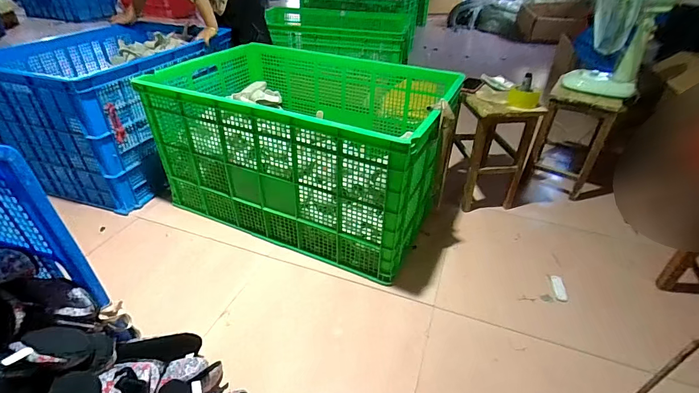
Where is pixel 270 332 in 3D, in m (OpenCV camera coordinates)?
(-0.235, 0.401, 1.064)

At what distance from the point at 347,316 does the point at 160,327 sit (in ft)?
1.746

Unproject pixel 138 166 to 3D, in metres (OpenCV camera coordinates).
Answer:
(-0.913, -0.132, 1.558)

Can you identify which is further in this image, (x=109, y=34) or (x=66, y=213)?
(x=109, y=34)

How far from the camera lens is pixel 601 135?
5.567 ft

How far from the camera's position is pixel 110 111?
1.349 metres

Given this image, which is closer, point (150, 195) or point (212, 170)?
point (212, 170)

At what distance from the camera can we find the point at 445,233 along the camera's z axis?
158.5 centimetres

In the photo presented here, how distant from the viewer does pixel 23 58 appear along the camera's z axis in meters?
1.630

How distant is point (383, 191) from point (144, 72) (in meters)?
1.094

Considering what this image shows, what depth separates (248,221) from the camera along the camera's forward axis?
1392mm

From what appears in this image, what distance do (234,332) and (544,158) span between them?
2049 millimetres

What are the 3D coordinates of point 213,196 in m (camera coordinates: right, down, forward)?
(-0.537, 0.001, 1.417)

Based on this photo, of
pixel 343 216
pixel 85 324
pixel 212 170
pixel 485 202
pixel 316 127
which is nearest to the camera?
pixel 85 324

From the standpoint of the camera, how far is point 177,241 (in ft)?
4.423

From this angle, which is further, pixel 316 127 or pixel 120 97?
pixel 120 97

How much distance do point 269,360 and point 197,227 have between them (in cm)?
68.2

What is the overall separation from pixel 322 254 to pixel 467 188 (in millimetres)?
727

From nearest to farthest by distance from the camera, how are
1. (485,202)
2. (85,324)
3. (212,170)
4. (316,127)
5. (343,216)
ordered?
(85,324), (316,127), (343,216), (212,170), (485,202)

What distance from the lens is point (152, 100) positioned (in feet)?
4.303

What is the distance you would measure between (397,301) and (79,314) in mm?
821

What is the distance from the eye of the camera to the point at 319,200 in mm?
1186

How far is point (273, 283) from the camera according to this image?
1216 millimetres
